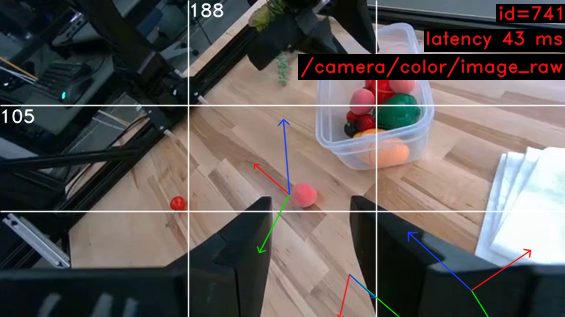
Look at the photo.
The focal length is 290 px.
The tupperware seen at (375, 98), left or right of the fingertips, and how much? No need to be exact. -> Right 10 centimeters
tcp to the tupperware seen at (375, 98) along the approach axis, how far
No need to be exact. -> Approx. 29 centimeters
